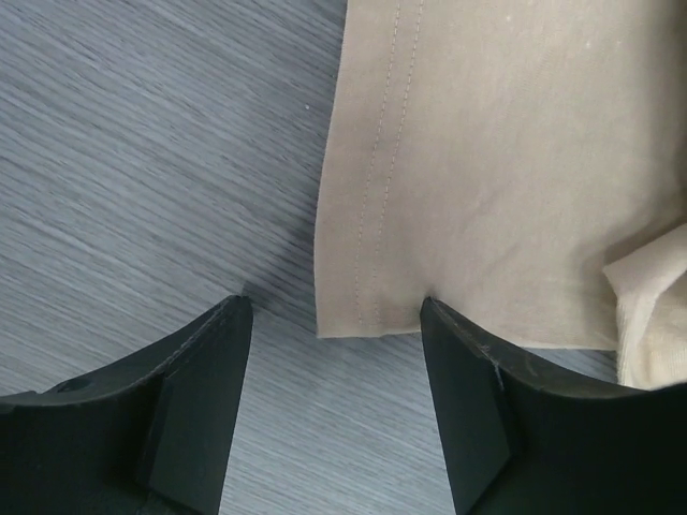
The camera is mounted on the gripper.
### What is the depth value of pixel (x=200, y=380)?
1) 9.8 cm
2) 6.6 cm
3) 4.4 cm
1)

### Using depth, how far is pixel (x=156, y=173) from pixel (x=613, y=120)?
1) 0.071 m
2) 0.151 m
2)

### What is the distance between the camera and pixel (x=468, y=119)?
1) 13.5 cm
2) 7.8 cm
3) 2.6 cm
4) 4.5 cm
1)

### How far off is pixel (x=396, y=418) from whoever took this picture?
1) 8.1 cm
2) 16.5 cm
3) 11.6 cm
2)

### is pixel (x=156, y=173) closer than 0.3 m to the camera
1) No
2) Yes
2)

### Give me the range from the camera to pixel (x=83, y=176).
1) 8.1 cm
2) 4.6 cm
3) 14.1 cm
3)

